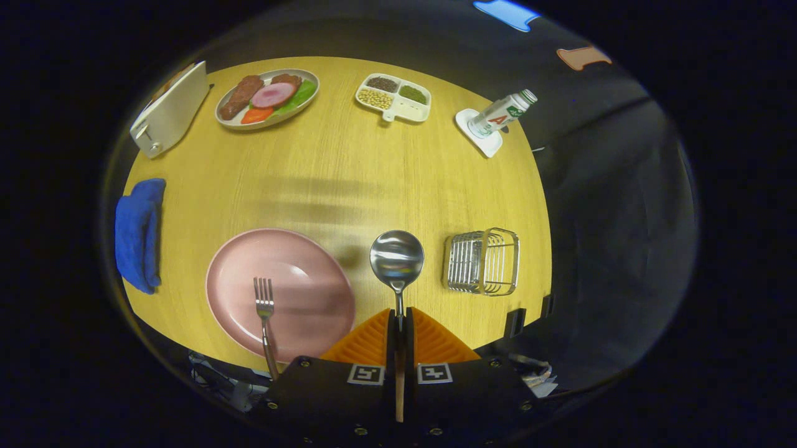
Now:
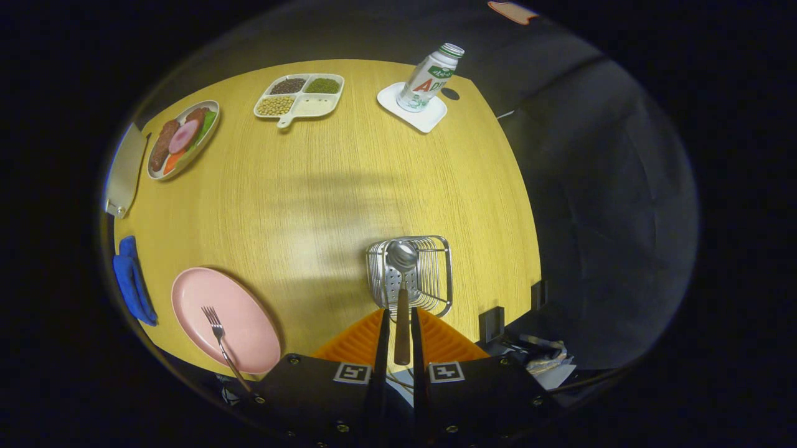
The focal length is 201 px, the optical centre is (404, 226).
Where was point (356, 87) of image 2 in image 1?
[437, 103]
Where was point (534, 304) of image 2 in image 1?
[544, 313]
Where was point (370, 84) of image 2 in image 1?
[447, 103]
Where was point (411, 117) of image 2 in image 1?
[478, 141]
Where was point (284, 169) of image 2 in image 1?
[383, 158]
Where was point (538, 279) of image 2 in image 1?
[548, 292]
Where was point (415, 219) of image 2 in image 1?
[478, 225]
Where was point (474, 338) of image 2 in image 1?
[495, 336]
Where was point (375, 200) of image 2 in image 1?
[453, 203]
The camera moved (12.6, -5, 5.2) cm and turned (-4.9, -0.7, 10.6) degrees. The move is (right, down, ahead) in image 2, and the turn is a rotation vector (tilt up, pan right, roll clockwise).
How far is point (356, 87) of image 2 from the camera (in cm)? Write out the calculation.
In image 1: (437, 103)
Lens distortion: too large to triangulate
Depth by eye ~ 32.9 cm
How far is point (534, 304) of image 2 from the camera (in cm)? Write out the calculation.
In image 1: (544, 313)
Lens distortion: too large to triangulate
Depth by eye ~ 38.3 cm
